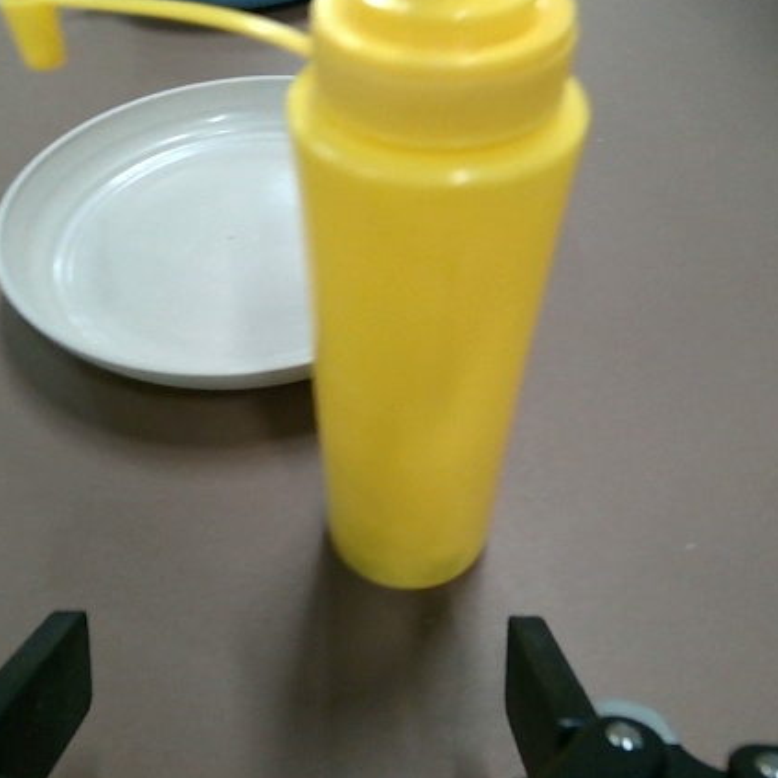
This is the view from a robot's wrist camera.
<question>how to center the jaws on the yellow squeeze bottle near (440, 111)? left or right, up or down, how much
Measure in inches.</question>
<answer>right 0.9 / up 4.0</answer>
